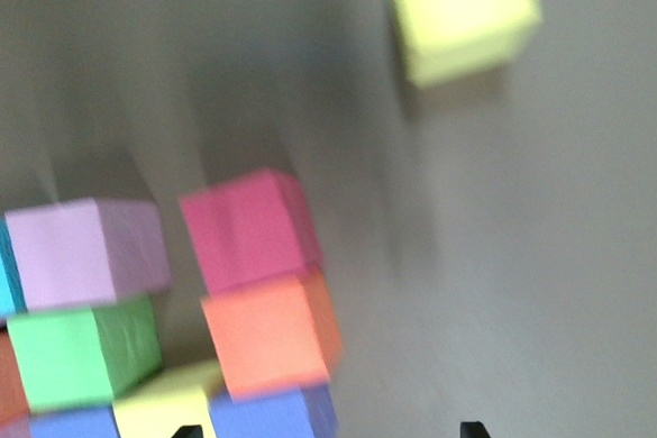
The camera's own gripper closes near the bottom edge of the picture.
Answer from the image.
For the purple block located at column 85, row 252, what's the left/right correction for the gripper, in centimeters? My estimate is 15.0 centimeters to the left.
is the orange block located at column 275, row 331 more right than the gripper fingers
True or false? false
the pink block located at column 251, row 227 relative to the jaws, all three axes please
I need it in centimeters. You'd move 5.0 centimeters to the left, 7.5 centimeters up and 8.6 centimeters forward.
How far does the arm still need to advance before the fingertips are even with the orange block located at column 275, row 331, in centimeters? It's 8.5 centimeters.
How far forward must the end effector still travel before its fingertips draw level with the purple block located at column 85, row 252, in centimeters? Around 9.7 centimeters to go.
